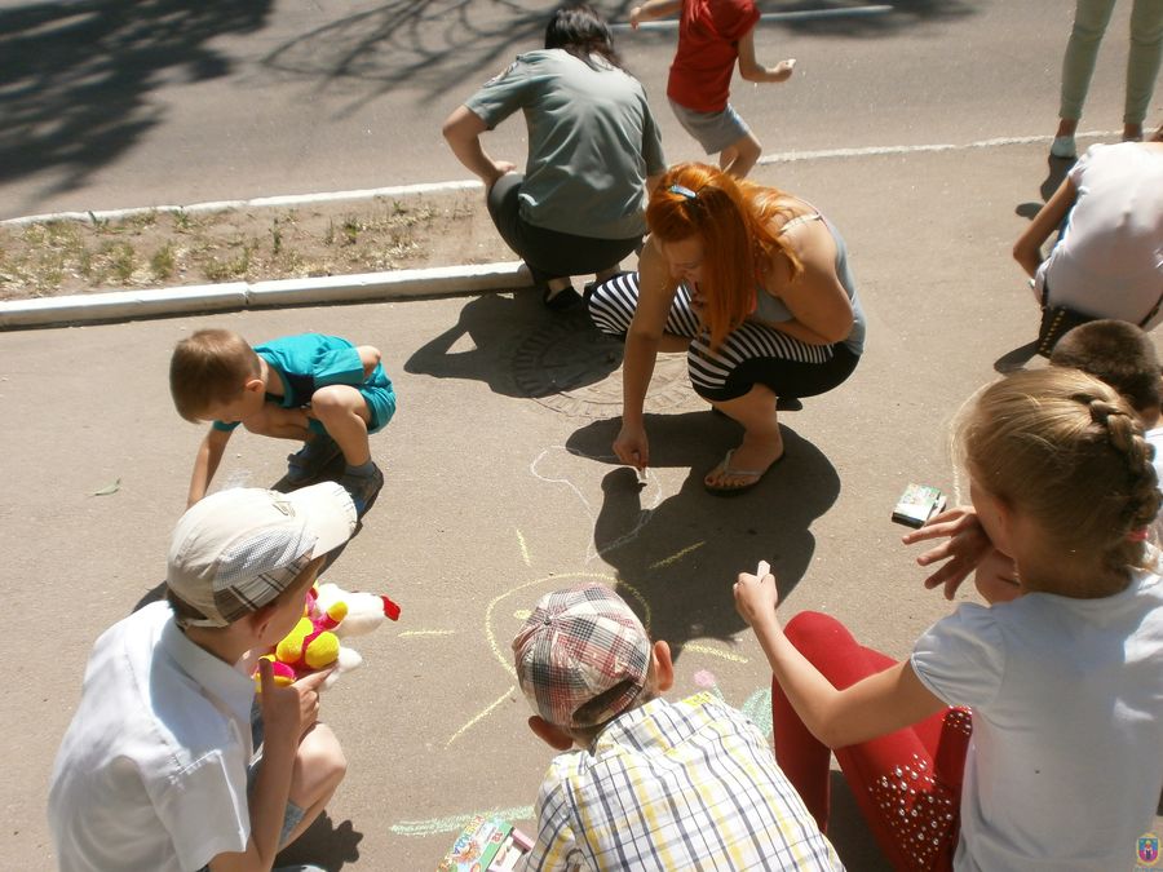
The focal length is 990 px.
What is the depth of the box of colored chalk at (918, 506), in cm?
324.6
